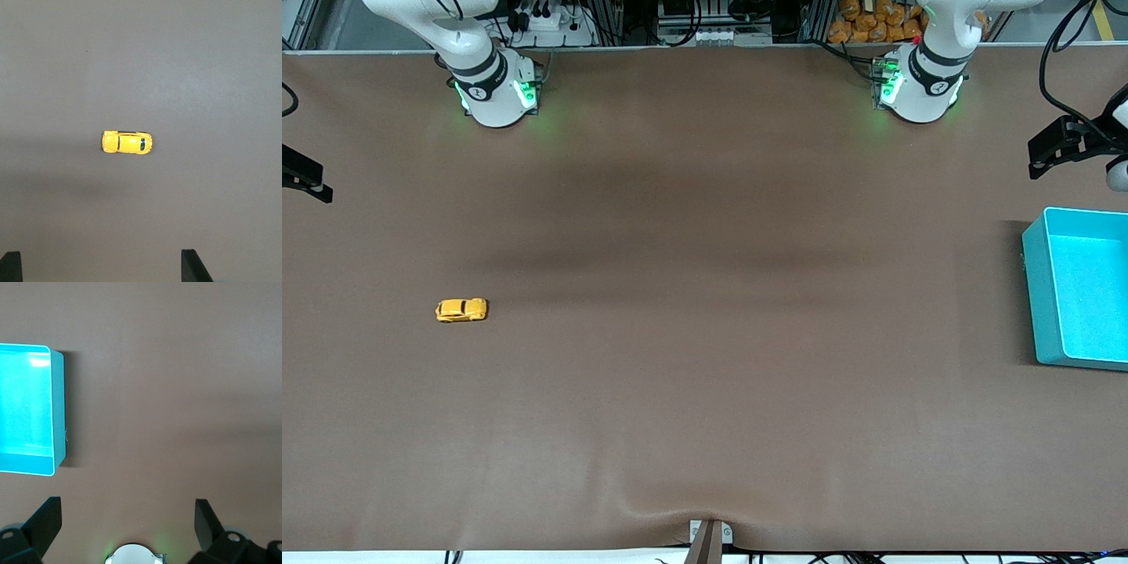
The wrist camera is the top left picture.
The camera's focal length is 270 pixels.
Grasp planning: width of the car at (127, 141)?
44 mm

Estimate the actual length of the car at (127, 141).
108 mm

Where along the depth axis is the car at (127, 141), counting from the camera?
569 mm

